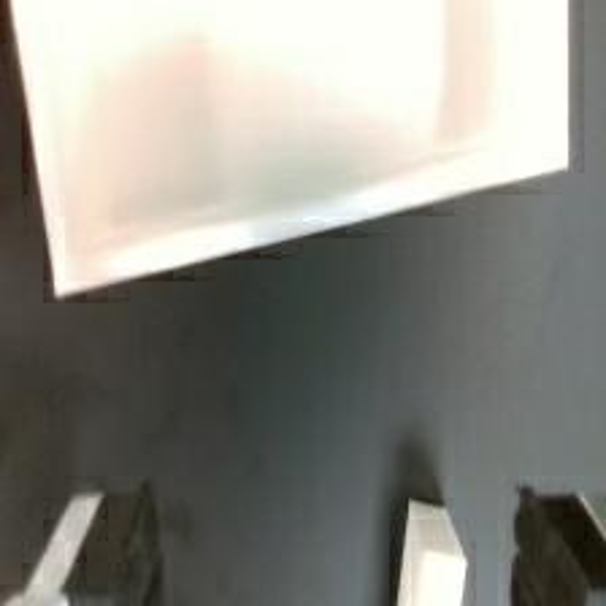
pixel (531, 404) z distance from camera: 231 mm
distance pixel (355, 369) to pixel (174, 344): 95 mm
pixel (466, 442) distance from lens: 233 mm
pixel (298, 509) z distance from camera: 236 mm
